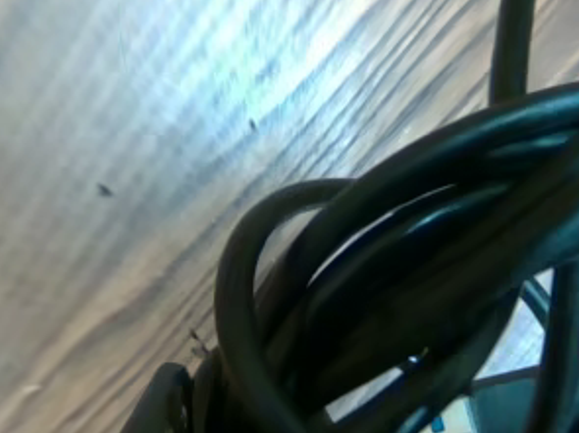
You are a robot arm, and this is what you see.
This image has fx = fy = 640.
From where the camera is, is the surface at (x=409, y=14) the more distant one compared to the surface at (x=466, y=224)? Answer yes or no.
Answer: Yes
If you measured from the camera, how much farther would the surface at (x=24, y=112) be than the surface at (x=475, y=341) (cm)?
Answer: 12.2 cm
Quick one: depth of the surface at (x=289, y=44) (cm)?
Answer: 20.2 cm
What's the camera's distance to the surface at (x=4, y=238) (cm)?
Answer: 20.1 cm
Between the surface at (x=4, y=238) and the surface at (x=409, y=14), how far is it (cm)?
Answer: 14.9 cm
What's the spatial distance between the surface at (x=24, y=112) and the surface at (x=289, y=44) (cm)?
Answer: 8.8 cm
